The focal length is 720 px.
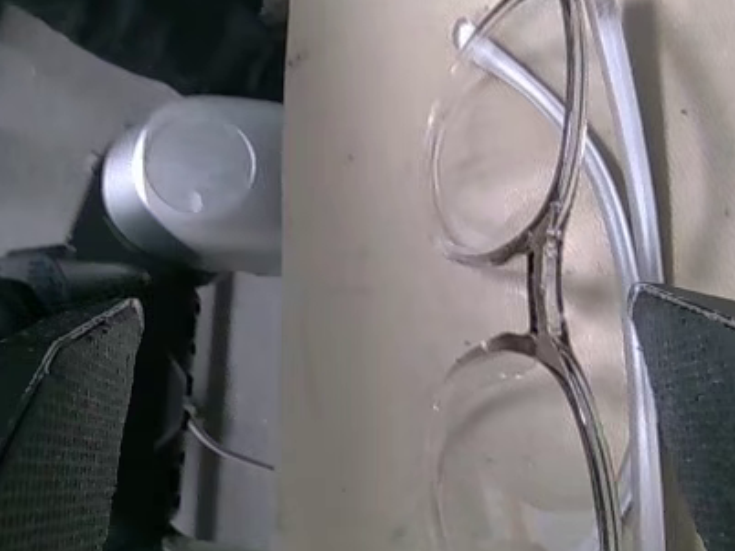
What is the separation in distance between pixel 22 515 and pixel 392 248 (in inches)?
4.19

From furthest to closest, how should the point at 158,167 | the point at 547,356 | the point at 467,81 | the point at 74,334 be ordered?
the point at 158,167
the point at 467,81
the point at 547,356
the point at 74,334

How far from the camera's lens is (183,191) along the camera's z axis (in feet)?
1.169

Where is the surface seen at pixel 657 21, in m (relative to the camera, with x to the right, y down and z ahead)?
(0.050, -0.044, 0.128)

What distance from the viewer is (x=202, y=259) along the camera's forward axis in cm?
37.3

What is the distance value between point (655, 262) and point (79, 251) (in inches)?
12.13

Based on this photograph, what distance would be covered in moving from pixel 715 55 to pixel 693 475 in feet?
0.227

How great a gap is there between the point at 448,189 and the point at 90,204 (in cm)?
27.8

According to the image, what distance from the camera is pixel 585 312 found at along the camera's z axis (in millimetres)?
121

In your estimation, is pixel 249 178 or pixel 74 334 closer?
pixel 74 334

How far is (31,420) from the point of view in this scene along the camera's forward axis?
0.066m

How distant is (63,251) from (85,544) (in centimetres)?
30.7

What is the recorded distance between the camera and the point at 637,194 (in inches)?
4.61

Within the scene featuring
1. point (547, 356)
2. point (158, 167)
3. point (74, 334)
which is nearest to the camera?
point (74, 334)

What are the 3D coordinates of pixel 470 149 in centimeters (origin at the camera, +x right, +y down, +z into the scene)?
(2.0, -2.4, 14.1)

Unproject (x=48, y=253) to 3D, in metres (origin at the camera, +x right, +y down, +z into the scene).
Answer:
(-0.160, -0.011, 0.355)

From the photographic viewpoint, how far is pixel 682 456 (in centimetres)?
9.2

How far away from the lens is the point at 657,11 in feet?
0.420

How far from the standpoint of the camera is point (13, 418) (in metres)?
0.063

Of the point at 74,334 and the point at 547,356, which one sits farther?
the point at 547,356

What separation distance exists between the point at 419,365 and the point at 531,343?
0.034 m

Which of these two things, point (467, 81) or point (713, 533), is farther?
point (467, 81)

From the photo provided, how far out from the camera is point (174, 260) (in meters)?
0.374
